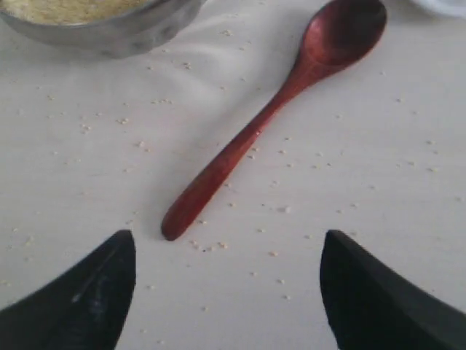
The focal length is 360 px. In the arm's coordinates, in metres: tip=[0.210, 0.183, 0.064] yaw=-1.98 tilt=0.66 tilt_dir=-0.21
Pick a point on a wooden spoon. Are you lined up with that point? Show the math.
Wooden spoon: pixel (248, 139)
Spot straight below the gripper: (248, 259)
Error right in the picture ≈ 0.000 m
Error up in the picture ≈ 0.066 m
Picture right, in the arm's axes = (cos(yaw), sin(yaw)) = (cos(-1.98), sin(-1.98)) = (-0.398, -0.917)
Picture up, in the arm's axes = (-sin(yaw), cos(yaw)) = (0.917, -0.398)
Move = error right · picture right + error up · picture up = 0.000 · (-0.398, -0.917) + 0.066 · (0.917, -0.398) = (0.061, -0.026) m
Goal = tip + move = (0.210, 0.183) + (0.061, -0.026) = (0.271, 0.157) m
Length of the move = √(0.061² + (-0.026)²) = 0.066 m
Lined up (within 0.02 m)? 0.066 ≥ 0.02, so no
